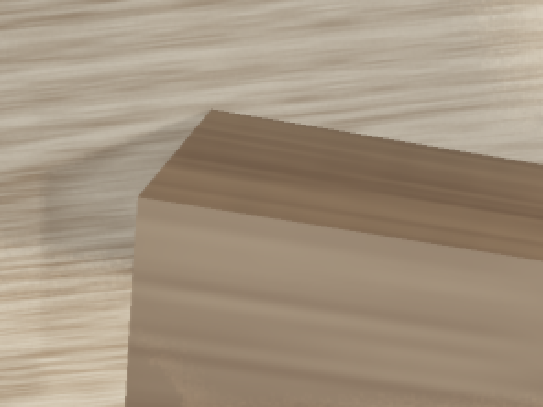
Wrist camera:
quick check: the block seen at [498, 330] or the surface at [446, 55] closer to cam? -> The block seen at [498, 330], I think.
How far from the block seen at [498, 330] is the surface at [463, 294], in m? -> It comes to 0.008m.
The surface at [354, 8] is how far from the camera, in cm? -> It's roughly 14.4cm from the lens.
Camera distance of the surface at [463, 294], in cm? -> About 10.7cm from the camera.
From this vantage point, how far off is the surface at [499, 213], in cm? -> 12.0cm.
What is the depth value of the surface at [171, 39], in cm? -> It's about 15.1cm away.
